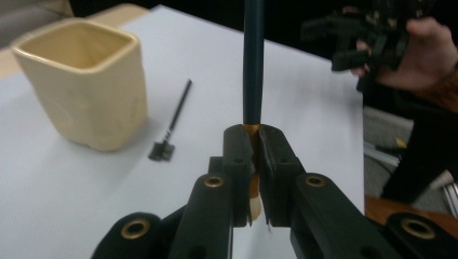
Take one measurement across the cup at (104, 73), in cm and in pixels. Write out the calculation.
Physical size ≈ 10.7 cm
Edge pixels: (43, 107), (140, 54)
Size in the image = √((140 − 43)² + (107 − 54)²) = 111 px
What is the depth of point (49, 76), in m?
0.194
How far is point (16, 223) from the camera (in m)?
0.202
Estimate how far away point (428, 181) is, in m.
0.456
